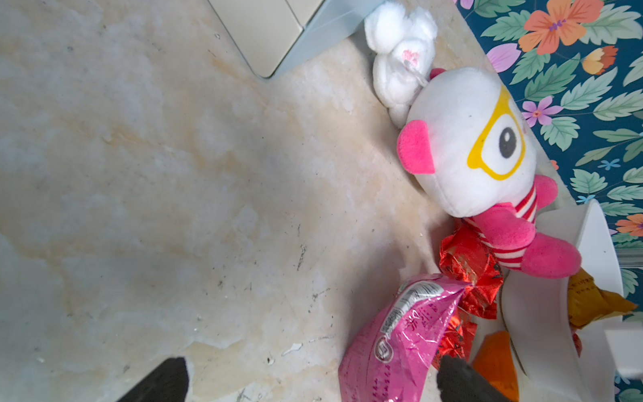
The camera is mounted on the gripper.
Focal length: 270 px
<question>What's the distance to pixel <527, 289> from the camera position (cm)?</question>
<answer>Pixel <527, 289> sits about 29.8 centimeters away.</answer>
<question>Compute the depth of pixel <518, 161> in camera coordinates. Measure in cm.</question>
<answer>Somewhere near 20.6 centimeters.</answer>
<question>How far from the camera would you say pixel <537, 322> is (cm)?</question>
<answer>It's 28.1 centimeters away.</answer>
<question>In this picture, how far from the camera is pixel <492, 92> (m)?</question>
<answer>About 0.203 meters from the camera.</answer>
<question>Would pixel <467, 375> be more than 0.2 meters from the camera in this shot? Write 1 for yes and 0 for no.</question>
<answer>0</answer>
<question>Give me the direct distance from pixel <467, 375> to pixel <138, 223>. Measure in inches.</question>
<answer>About 6.1 inches, straight-line.</answer>
